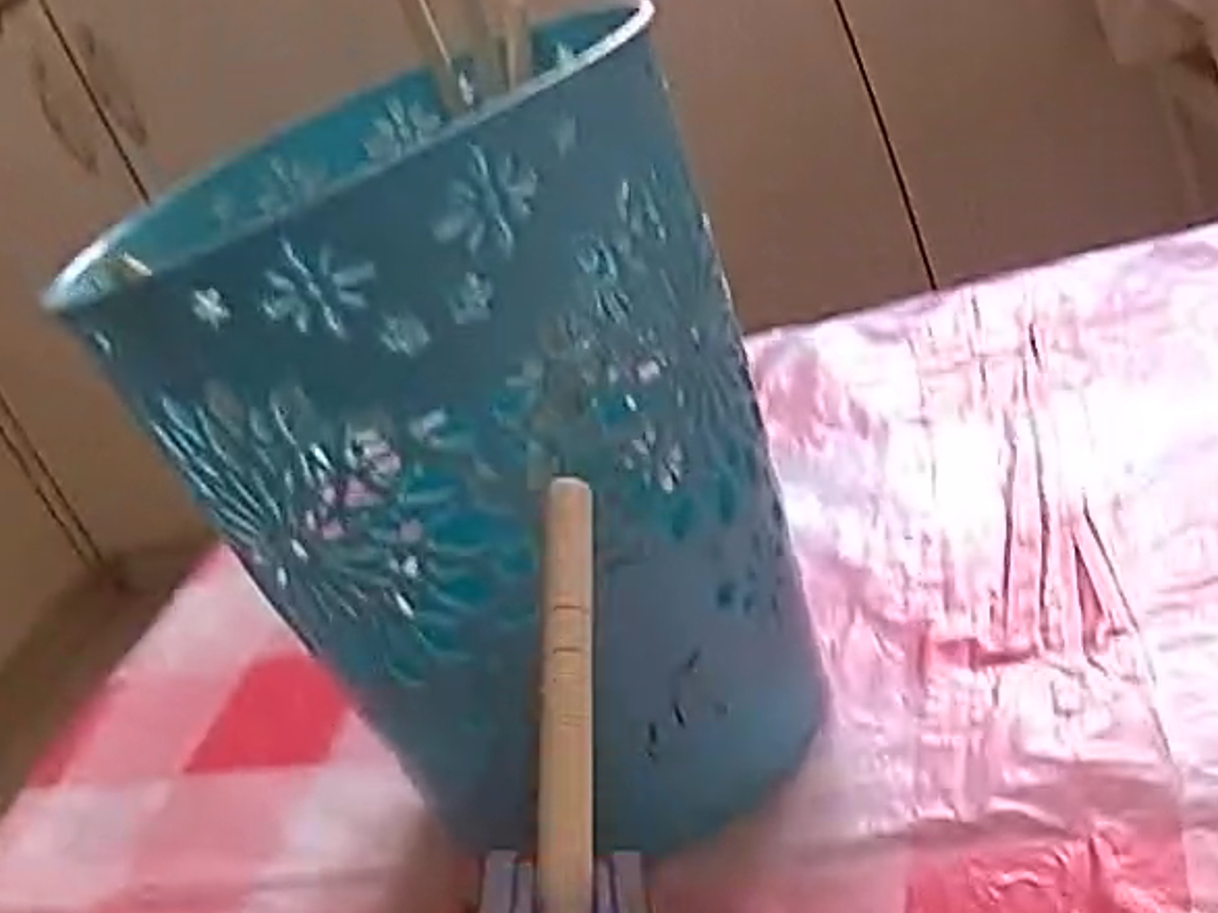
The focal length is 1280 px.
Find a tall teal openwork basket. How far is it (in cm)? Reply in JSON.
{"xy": [411, 314], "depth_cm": 19.9}
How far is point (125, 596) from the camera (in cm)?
164.4
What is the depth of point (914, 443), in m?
0.36
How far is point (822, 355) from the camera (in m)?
0.43
